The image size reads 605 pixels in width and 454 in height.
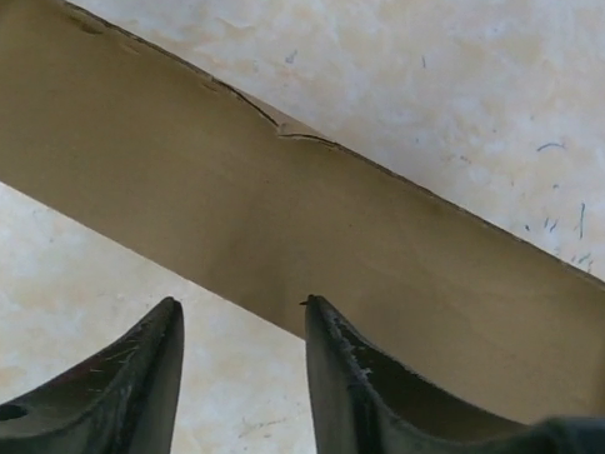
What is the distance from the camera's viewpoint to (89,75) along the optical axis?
173 mm

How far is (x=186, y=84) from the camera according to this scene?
17.7 centimetres

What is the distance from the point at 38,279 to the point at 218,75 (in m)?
0.180

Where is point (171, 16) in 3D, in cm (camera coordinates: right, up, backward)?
(-8.9, 14.2, -36.1)

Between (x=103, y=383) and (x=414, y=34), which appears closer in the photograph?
(x=103, y=383)

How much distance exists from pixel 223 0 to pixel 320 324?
305 mm

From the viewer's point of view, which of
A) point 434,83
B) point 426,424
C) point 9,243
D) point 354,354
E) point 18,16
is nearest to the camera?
point 426,424

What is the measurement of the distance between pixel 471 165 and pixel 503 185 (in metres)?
0.025

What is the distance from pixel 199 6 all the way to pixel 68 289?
20.8cm

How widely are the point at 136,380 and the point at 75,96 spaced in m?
0.120

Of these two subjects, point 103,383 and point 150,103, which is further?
point 150,103

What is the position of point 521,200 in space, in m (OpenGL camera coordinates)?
(0.148, 0.018, -0.379)

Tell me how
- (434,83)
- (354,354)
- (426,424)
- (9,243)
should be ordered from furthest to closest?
(434,83), (9,243), (354,354), (426,424)

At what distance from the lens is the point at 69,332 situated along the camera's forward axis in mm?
338

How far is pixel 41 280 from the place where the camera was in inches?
13.33

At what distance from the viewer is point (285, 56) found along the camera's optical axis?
0.368 meters

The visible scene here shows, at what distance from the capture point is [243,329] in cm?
35.1

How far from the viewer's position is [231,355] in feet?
1.146

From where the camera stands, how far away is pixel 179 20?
0.361 meters

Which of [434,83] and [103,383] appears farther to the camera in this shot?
[434,83]

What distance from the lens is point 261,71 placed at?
0.365 metres

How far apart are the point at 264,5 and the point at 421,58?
11.4cm

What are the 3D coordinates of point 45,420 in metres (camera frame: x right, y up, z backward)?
(-0.033, -0.025, -0.067)
